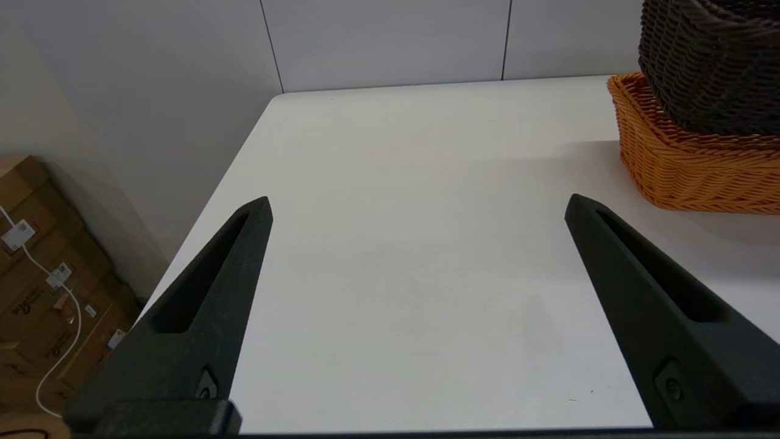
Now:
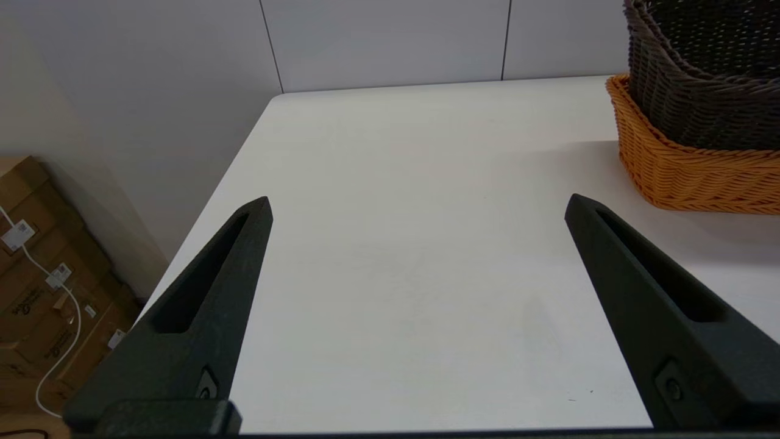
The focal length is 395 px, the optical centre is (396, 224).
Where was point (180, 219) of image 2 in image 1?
[180, 219]
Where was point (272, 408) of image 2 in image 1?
[271, 409]
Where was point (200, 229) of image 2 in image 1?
[200, 229]
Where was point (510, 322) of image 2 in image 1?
[510, 323]
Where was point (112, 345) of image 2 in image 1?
[112, 345]
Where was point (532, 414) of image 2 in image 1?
[532, 415]
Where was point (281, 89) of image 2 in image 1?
[282, 89]
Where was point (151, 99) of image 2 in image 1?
[151, 98]
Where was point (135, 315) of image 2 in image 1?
[135, 315]
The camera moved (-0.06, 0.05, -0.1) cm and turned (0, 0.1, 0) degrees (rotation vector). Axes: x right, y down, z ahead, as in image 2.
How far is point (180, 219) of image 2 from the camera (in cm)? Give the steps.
Same point in image 1: (180, 219)
Lens distortion: small
Without the rotation = (180, 219) rotated by (0, -0.1, 0) degrees = (179, 219)
Disparity in x = 179 − 180 = -1 px, too small to triangulate
Depth by eye ≈ 94.8 cm
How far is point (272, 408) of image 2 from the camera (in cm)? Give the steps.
Same point in image 1: (271, 409)
Lens distortion: small
Without the rotation = (271, 409) rotated by (0, -0.1, 0) degrees = (270, 409)
Disparity in x = 270 − 272 = -2 px, too small to triangulate
Depth by eye ≈ 28.4 cm
